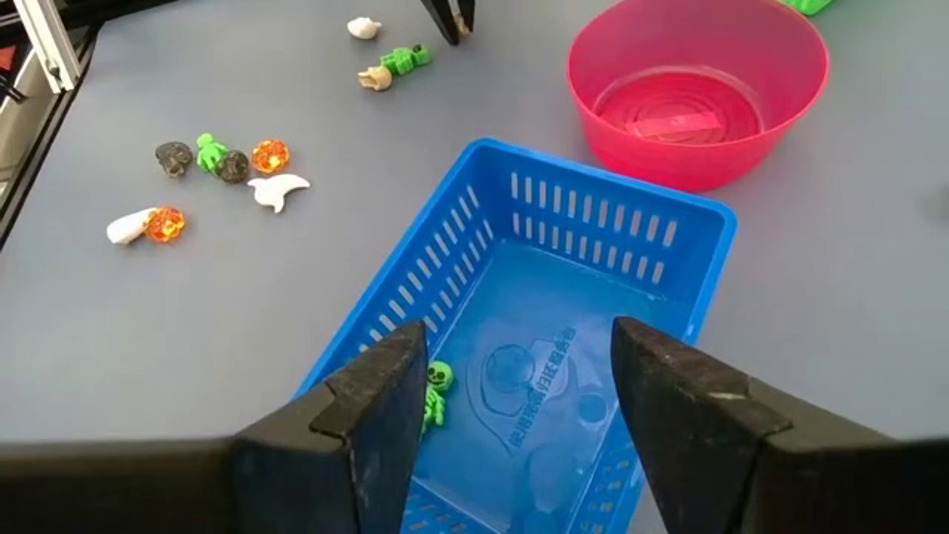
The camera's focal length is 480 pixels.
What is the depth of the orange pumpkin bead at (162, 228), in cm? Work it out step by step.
Actual span: about 2.3 cm
Edge pixels: (157, 241), (173, 208)
Span in pixels = sqrt((173 - 157)^2 + (241 - 208)^2) = 37 px
Depth = focal length * actual span / span in pixels = 480 * 2.3 / 37 = 29.8 cm
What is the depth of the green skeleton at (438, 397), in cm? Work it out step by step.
Actual span: about 2.5 cm
Edge pixels: (436, 423), (441, 362)
Span in pixels = sqrt((441 - 436)^2 + (423 - 362)^2) = 61 px
Depth = focal length * actual span / span in pixels = 480 * 2.5 / 61 = 19.7 cm
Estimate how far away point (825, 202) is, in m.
0.231
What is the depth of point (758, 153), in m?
0.222
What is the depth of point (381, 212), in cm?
28.1
